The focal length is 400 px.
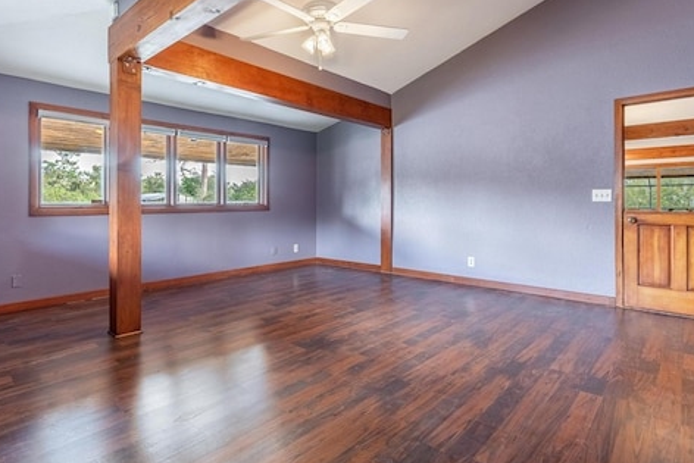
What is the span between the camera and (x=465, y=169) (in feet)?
17.3

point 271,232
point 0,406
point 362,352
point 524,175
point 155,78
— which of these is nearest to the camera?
point 0,406

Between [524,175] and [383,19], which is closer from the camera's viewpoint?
[383,19]

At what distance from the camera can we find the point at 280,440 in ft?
6.11

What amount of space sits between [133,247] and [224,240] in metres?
2.55

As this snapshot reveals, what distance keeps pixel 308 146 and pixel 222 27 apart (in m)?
3.52

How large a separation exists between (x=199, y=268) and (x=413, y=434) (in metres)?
4.13

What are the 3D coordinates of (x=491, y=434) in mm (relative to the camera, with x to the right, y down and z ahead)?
(655, 931, 2000)

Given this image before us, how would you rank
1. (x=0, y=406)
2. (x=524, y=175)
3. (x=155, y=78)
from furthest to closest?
1. (x=524, y=175)
2. (x=155, y=78)
3. (x=0, y=406)

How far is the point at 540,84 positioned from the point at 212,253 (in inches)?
182

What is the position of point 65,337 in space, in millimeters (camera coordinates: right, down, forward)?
(-2250, 840, 3045)

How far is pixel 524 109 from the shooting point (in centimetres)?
479

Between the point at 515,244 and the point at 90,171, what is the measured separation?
5.04 meters

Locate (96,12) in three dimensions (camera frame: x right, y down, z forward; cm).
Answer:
(-195, -170, 281)

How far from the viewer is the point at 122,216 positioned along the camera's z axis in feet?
9.96

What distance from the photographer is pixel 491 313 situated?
405 centimetres

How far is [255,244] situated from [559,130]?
4.29m

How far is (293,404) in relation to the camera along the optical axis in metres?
2.18

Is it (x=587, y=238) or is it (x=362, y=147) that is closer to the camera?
(x=587, y=238)

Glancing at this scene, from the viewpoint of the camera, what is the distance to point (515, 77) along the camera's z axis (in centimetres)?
481

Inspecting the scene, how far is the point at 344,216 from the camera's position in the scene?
678cm

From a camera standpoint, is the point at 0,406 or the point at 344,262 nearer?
the point at 0,406

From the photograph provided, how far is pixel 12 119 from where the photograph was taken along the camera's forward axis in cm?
359
